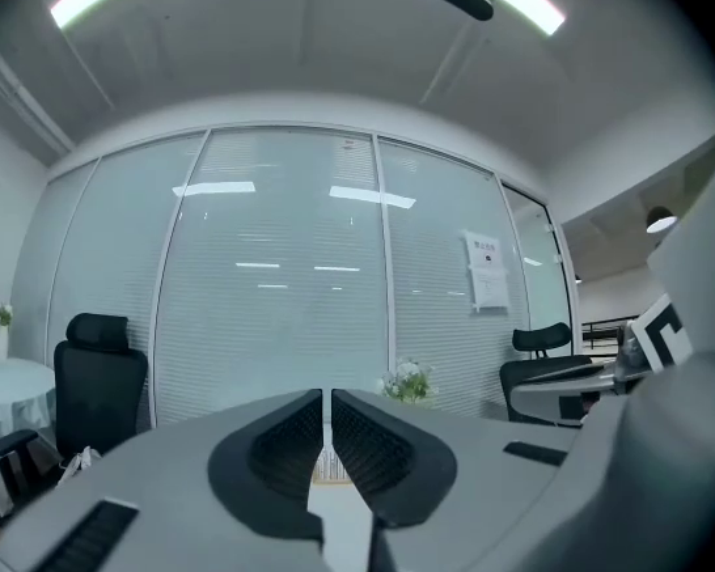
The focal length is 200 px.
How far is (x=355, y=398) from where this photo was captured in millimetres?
94

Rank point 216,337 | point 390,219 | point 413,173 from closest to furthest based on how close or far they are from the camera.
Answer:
point 216,337 → point 390,219 → point 413,173

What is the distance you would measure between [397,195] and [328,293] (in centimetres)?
69.6

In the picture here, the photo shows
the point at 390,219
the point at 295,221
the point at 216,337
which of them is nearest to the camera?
the point at 216,337

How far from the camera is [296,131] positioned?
3.370ft

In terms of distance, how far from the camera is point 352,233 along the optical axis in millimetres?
944

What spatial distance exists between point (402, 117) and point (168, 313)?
202.7cm

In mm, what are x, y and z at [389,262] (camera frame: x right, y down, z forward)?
(154, -113, 946)

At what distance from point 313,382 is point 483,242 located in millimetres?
1268

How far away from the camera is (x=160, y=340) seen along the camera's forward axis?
59.9cm

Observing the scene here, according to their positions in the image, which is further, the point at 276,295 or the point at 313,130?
the point at 313,130

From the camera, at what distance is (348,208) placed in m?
0.972

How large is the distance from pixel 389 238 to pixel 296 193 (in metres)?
0.525

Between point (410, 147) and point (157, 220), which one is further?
point (410, 147)

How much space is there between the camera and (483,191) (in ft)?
4.364

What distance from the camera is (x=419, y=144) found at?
4.032ft

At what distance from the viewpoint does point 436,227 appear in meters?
1.098

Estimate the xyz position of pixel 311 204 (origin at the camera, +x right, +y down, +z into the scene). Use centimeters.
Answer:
(-22.4, -40.7, 92.4)

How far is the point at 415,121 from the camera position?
1.344 m

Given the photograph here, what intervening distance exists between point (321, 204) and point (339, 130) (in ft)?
2.053

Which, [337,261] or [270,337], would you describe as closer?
[270,337]

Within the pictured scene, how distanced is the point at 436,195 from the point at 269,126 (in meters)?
1.146

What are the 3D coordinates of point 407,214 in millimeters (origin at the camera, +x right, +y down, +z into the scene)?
(284, -398, 1064)
